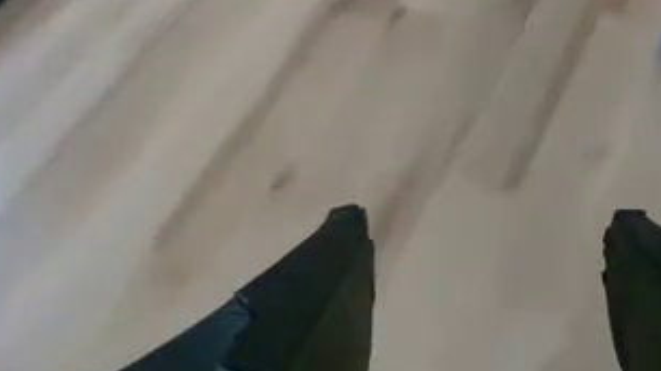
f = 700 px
### How far are the point at 400,143 and the point at 268,292 from each other, in inches?
Roughly 13.6 inches

### Estimate depth: the point at 14,76. [inches]
Roughly 19.7 inches

### Estimate depth: the point at 268,292. [inches]
Roughly 3.1 inches

### Is the distance from the camera to the point at 454,350 greater than the distance to the point at 63,50?
No

### What's the camera's distance to the point at 400,143, in inches?
Roughly 16.5 inches

